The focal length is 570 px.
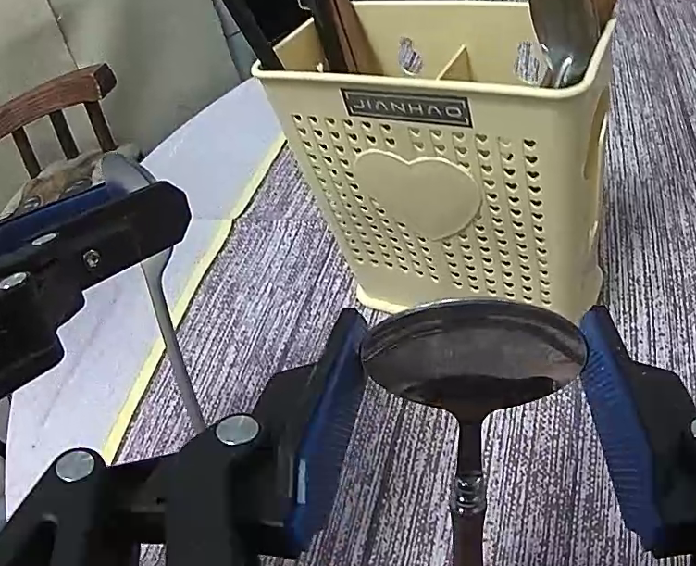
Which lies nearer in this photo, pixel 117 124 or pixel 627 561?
pixel 627 561

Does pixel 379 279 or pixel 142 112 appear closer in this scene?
pixel 379 279

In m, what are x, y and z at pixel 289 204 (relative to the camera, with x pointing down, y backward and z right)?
(-0.056, -0.411, -0.043)

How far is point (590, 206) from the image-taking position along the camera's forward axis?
8.64 inches

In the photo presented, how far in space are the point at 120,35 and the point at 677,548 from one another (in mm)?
1056

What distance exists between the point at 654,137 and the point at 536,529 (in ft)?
0.91

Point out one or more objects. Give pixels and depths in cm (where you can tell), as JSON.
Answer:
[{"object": "dark spoon", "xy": [470, 552]}, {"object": "cream perforated utensil holder", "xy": [436, 172], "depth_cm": 21.3}]

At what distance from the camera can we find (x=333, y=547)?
241 mm

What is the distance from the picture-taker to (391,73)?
0.872 feet

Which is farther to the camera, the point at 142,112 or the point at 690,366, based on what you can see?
the point at 142,112

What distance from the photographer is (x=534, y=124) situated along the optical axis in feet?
0.56

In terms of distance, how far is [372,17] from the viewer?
0.25 m

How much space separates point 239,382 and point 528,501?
0.553ft

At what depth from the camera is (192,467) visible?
0.08 metres

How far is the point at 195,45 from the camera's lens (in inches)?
39.33

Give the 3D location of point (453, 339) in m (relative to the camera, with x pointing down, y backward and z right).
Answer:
(0.012, -0.114, 0.021)

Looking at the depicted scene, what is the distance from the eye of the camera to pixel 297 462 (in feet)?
0.28

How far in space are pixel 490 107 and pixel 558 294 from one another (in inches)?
3.98
